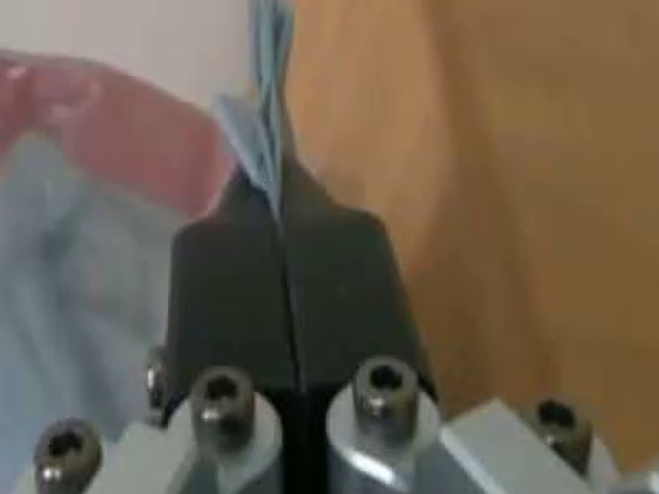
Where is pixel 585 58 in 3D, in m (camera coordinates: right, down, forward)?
(0.078, -0.044, 0.259)

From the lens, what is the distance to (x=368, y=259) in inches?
5.07

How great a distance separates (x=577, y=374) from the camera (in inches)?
7.12

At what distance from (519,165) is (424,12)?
0.158 ft

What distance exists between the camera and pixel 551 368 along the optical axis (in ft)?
0.59

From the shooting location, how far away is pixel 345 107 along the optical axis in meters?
0.29

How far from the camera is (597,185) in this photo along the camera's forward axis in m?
0.22

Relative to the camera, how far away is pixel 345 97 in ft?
0.95

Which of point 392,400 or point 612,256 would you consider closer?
point 392,400

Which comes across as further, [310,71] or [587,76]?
[310,71]

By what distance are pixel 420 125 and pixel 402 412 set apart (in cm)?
12.7

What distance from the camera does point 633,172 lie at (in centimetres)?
23.3

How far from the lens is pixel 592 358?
0.18m

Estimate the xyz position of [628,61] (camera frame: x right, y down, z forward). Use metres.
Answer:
(0.094, -0.045, 0.267)

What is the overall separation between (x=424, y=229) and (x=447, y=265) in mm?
15
